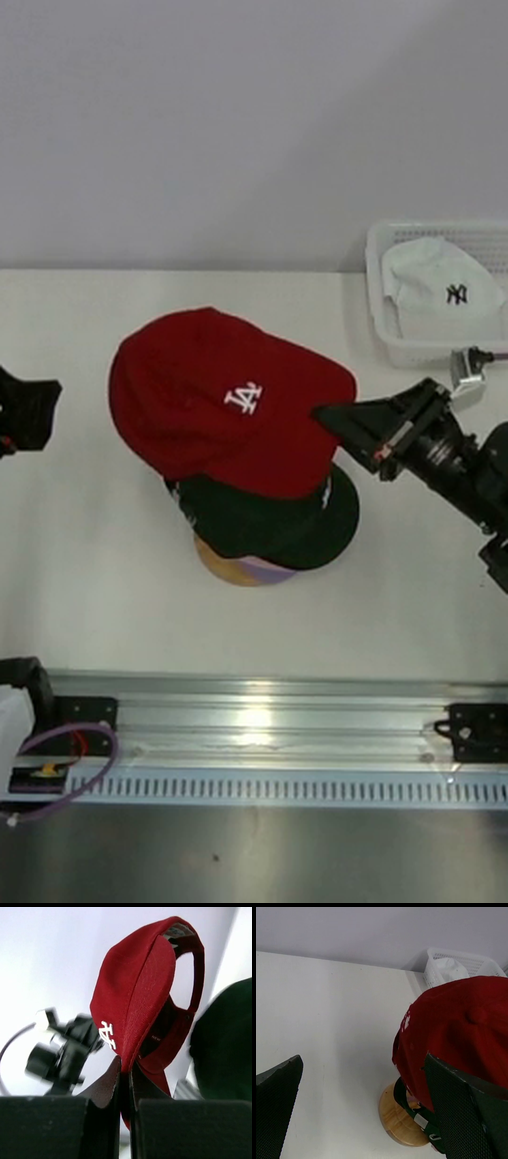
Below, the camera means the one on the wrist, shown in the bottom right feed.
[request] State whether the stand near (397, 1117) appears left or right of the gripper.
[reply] Right
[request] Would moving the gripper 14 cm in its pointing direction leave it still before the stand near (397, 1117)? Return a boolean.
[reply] False
